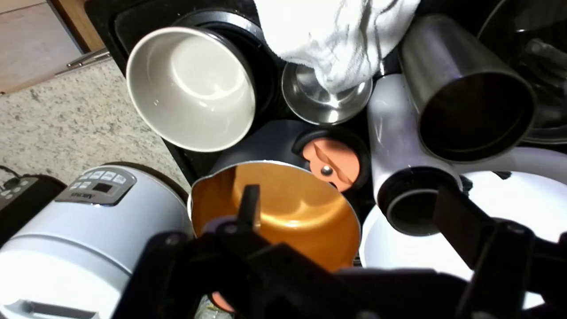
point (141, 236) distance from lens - 54.2 centimeters
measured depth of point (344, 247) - 47.3 centimeters
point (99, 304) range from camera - 48.2 centimeters
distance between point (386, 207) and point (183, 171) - 39.4 centimeters
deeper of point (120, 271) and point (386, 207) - point (120, 271)
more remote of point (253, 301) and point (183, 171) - point (183, 171)
